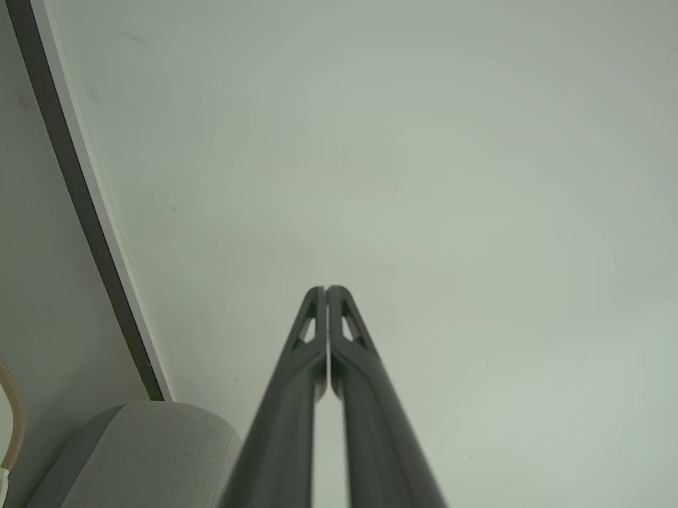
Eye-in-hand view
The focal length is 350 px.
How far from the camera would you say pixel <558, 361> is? 84.3 cm
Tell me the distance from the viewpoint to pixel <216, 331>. 79.4 cm
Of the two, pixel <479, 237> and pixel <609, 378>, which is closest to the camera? pixel <479, 237>
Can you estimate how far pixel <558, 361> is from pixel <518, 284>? 27.3 cm
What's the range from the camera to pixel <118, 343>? 77.3 cm
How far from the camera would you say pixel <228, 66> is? 53.3 cm
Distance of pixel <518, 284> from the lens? 73.8 cm
